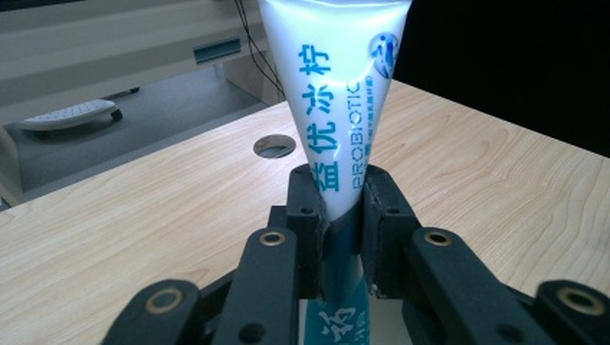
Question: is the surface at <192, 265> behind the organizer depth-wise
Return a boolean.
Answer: Organizer not visible

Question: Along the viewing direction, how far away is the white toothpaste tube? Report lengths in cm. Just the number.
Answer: 7.8

